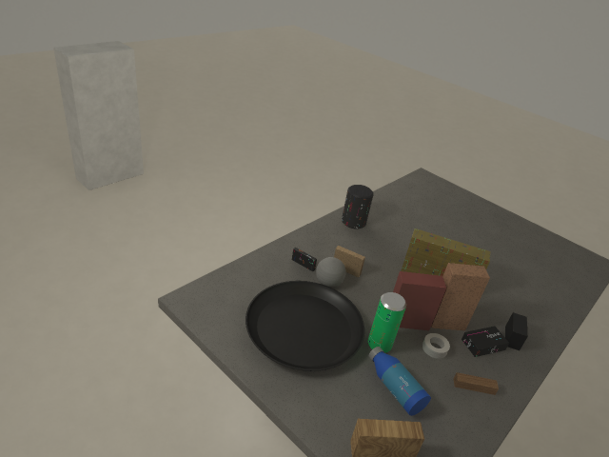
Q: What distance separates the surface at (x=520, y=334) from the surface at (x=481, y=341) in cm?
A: 8.5 cm.
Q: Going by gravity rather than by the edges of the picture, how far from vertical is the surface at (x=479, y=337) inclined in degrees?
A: 90 deg.
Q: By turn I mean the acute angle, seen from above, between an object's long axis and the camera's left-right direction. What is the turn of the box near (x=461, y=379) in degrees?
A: 8 deg.
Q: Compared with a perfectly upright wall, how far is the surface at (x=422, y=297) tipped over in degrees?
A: 0 deg.
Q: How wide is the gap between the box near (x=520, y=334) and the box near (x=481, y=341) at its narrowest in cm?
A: 0.7 cm.
